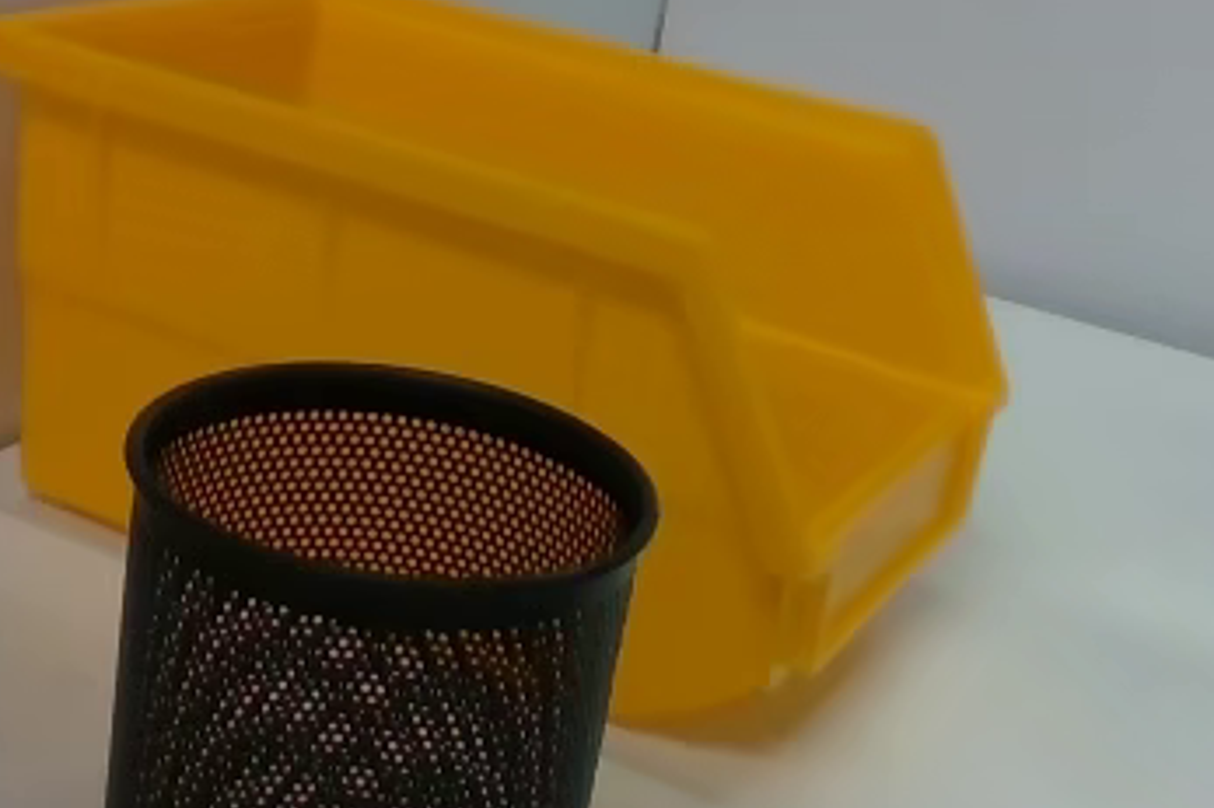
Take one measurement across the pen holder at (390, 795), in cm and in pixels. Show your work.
Actual span ≈ 7.4 cm
Edges: (114, 747), (592, 779)
Span in pixels = √((592 − 114)² + (779 − 747)²) = 479 px
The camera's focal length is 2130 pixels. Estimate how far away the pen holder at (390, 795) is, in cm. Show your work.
Distance = focal length × actual span / span in pixels = 2130 × 7.4 / 479 = 32.9 cm
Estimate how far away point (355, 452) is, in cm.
36.6
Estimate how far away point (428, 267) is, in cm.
44.2
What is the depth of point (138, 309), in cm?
48.6
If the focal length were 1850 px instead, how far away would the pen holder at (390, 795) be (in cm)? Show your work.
Distance = focal length × actual span / span in pixels = 1850 × 7.4 / 479 = 28.6 cm
